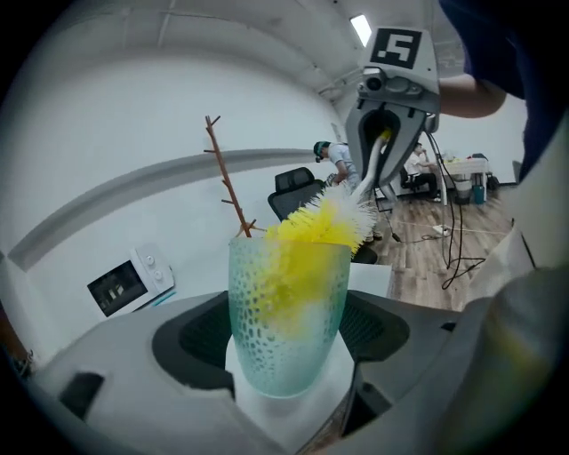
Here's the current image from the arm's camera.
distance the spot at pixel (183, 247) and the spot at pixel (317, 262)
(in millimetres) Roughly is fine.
1118mm
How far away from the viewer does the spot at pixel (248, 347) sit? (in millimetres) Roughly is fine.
58mm
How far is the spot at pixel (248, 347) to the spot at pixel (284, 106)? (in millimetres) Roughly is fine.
2283mm
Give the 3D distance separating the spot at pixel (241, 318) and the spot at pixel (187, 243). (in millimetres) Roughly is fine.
1088mm
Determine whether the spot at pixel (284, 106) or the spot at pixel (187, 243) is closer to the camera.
the spot at pixel (187, 243)
